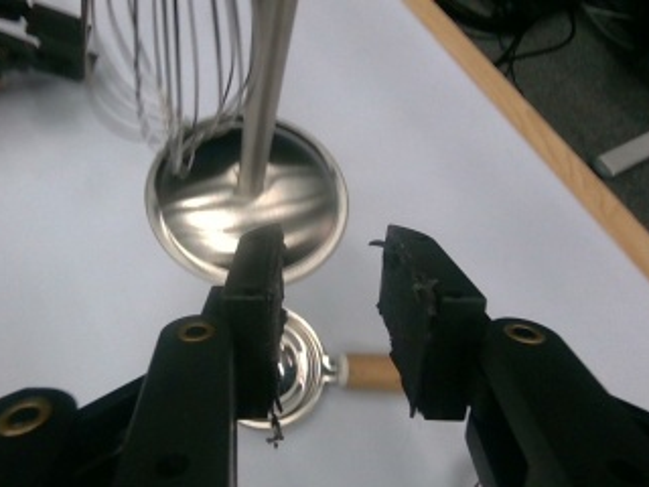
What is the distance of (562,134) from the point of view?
1405mm

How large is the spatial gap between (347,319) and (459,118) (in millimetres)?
221

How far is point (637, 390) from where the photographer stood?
331 millimetres

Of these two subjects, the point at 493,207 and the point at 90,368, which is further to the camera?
the point at 493,207

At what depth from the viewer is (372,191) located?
0.35 meters

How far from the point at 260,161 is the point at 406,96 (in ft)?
0.61

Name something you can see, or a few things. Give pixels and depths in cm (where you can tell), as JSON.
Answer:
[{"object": "spoon", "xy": [301, 370], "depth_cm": 26.8}, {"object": "steel rod", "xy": [266, 104], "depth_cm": 23.4}, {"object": "whisk wires", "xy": [155, 84]}]

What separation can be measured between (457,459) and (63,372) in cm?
24.4

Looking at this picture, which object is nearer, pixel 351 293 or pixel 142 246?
pixel 142 246

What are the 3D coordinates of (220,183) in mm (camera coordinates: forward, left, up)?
(318, 77, 44)

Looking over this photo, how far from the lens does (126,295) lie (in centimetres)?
27.3

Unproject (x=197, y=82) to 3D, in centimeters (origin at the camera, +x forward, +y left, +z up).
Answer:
(35.5, 10.5, 13.3)

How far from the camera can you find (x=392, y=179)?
361mm

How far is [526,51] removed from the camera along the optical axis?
5.057 feet

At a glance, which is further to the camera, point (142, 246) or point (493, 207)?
point (493, 207)

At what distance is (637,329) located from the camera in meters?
0.35

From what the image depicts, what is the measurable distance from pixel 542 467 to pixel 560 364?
0.062 feet

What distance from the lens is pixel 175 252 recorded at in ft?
0.95
